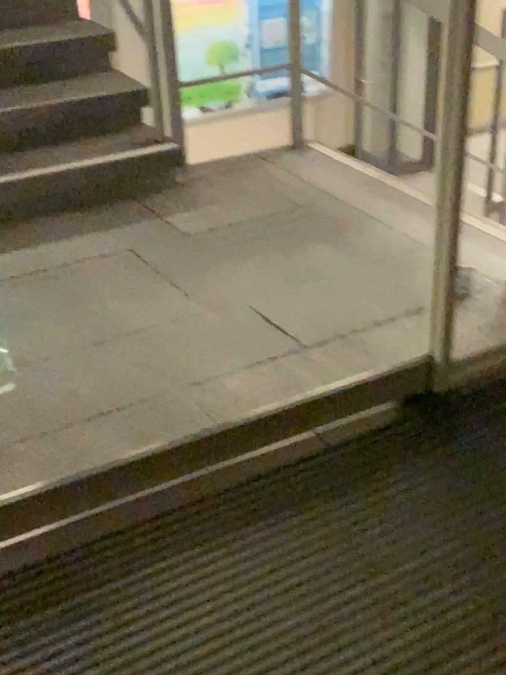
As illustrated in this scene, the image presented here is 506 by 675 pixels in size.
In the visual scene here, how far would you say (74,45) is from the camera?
426cm

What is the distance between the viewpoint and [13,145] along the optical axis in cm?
394

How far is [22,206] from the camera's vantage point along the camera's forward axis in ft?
12.6

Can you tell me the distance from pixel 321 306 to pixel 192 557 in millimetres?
1184

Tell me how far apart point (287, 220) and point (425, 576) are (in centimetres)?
195

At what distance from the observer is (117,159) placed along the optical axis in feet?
13.4

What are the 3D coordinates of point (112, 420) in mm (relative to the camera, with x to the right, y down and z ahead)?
(-368, 218, 2663)

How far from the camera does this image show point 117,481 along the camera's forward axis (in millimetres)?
2353

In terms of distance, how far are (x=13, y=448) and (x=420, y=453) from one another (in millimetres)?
1011

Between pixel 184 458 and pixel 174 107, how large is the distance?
83.1 inches

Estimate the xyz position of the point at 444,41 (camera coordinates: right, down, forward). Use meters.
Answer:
(0.43, -0.66, 2.24)

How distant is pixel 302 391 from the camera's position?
2.68 metres

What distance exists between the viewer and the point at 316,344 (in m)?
2.90

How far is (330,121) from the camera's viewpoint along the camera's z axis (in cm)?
439

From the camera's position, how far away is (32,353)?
293 centimetres

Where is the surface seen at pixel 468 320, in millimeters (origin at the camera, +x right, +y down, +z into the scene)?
(623, -49, 2886)

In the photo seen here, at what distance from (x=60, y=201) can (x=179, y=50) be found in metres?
0.76
